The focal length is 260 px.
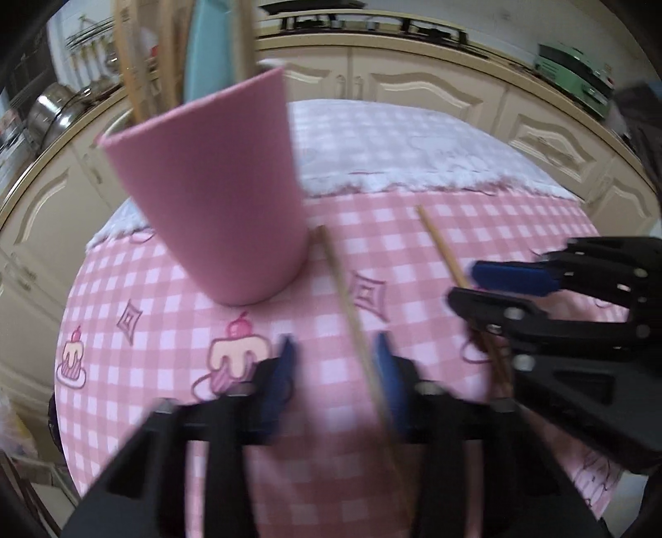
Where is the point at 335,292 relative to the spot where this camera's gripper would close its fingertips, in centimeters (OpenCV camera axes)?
(0.1, -2.6, 1.1)

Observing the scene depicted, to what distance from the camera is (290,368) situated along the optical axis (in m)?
0.109

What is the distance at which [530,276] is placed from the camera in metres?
0.106

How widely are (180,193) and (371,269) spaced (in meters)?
0.110

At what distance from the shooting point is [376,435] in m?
0.102

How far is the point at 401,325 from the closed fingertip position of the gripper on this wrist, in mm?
37

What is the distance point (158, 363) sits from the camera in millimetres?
118

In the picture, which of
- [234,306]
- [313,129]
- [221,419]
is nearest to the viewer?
[221,419]

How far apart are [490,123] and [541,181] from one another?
0.443 metres

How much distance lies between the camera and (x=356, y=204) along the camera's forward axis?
17.7 centimetres

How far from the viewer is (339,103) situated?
28.0 centimetres

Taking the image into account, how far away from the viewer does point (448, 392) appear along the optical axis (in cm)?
7.3

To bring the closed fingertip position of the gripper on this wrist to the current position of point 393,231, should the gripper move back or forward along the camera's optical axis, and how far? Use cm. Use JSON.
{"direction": "forward", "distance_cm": 3.4}

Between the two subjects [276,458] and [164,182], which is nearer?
[164,182]

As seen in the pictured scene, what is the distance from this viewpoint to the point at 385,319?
133 mm

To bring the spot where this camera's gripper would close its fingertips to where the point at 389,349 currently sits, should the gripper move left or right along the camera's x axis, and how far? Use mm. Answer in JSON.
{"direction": "right", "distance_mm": 24}

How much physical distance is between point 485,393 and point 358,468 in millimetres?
76

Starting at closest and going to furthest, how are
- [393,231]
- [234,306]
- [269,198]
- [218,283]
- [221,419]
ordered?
[221,419], [269,198], [218,283], [234,306], [393,231]

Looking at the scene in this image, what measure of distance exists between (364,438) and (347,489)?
28 millimetres

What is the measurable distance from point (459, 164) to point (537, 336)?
0.194 m

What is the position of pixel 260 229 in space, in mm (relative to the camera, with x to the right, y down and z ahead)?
(-31, -19, 101)

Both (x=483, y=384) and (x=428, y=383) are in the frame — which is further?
(x=483, y=384)

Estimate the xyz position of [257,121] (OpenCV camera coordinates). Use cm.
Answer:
(-2.4, -4.9, 6.7)

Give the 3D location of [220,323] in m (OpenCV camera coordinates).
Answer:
(-0.064, 0.026, 0.132)

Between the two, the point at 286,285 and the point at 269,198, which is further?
the point at 286,285

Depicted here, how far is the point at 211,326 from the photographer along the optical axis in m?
0.131

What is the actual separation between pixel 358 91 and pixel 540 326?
70.7cm
